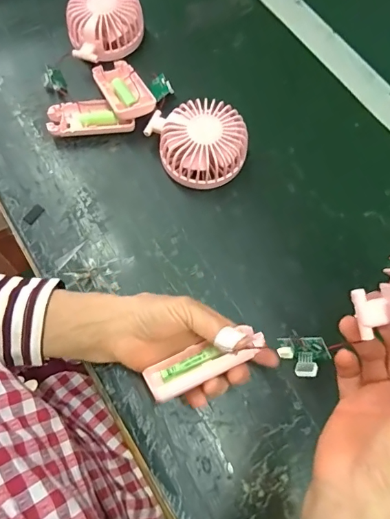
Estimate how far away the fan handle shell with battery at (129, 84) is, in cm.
45.8
